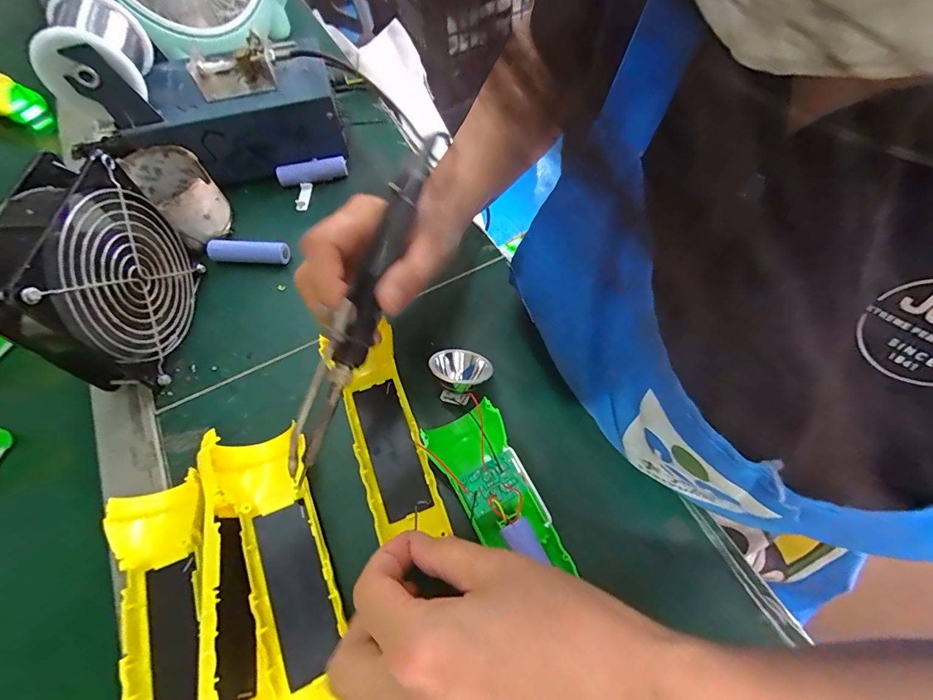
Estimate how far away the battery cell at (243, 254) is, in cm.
35.3
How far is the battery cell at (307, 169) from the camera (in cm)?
40.6
